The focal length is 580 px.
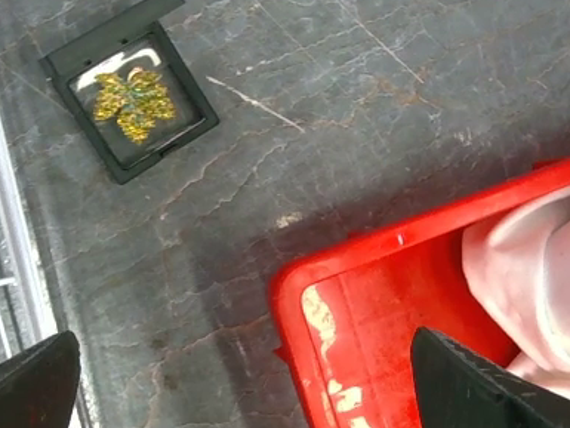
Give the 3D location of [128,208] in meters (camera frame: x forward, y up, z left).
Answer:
(0.337, 0.003, 0.092)

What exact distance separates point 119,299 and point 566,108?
0.34 m

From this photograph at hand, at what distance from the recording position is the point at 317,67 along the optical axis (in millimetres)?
371

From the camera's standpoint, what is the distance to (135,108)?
327 millimetres

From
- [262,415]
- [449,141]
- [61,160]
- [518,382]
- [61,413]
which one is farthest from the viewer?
[449,141]

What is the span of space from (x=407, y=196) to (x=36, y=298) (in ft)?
0.79

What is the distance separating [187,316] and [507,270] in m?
0.19

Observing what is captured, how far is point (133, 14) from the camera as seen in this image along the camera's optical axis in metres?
0.27

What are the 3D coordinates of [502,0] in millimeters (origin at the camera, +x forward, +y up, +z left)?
(411, 143, -146)

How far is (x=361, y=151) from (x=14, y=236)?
21.7 cm

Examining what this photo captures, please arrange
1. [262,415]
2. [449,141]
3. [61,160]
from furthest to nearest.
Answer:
1. [449,141]
2. [262,415]
3. [61,160]

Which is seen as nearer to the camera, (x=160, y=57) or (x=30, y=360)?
(x=30, y=360)

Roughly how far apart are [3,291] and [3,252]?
2.2cm

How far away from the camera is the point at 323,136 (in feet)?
1.23

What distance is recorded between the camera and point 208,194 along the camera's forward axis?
352 millimetres

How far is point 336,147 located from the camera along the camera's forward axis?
14.81 inches

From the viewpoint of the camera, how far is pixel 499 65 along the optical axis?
0.41m

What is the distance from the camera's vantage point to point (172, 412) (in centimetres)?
34.4

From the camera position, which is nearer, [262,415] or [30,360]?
[30,360]

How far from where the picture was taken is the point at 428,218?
30.6 cm

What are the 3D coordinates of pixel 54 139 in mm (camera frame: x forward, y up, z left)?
(325, 42, 131)

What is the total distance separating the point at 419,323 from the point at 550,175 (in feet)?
0.41

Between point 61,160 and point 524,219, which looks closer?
point 61,160
